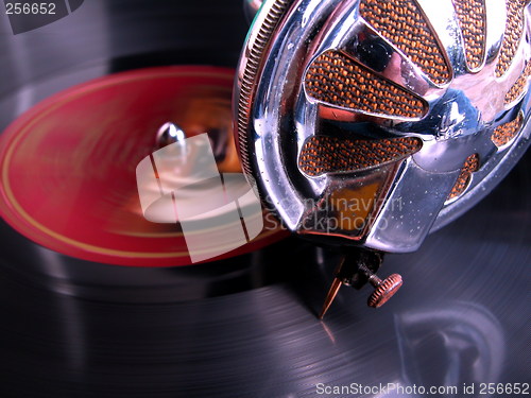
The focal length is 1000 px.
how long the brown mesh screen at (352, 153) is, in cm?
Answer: Probably 2.5 cm.
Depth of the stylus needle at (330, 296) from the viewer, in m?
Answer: The stylus needle at (330, 296) sits about 0.218 m away.
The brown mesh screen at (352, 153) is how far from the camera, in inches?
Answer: Roughly 8.2 in from the viewpoint.
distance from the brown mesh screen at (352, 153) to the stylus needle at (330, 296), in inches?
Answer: Approximately 1.3 in.
